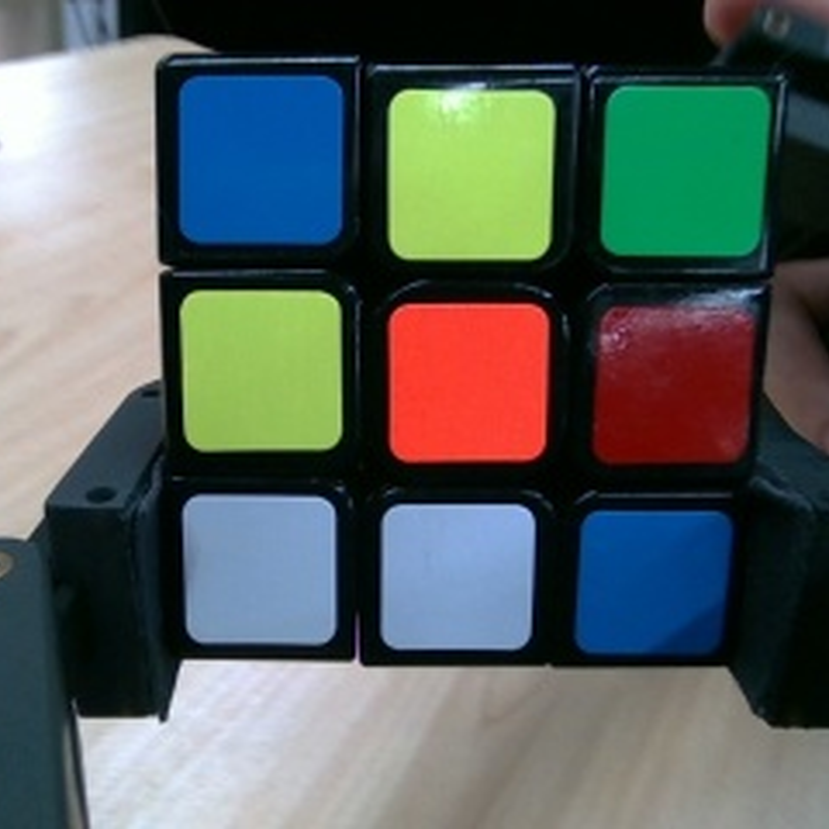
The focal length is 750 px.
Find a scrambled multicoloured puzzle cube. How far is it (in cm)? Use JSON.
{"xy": [468, 236], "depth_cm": 7.0}
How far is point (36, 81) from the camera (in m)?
0.484
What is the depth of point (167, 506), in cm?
7.7
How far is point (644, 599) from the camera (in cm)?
7.4
